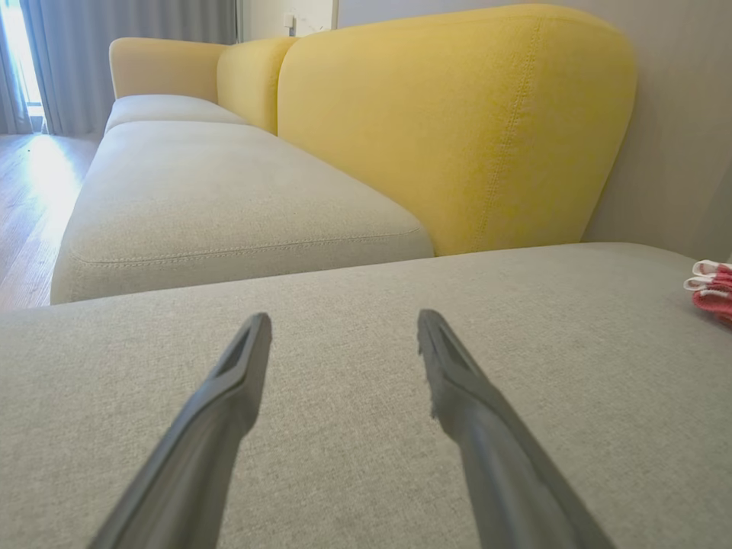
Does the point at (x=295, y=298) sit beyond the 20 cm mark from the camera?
yes
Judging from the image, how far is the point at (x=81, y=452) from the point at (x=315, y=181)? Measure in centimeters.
61.0
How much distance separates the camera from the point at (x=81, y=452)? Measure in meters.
0.156
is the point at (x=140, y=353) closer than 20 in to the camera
yes
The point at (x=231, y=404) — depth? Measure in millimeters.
72
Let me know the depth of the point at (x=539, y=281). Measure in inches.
14.9
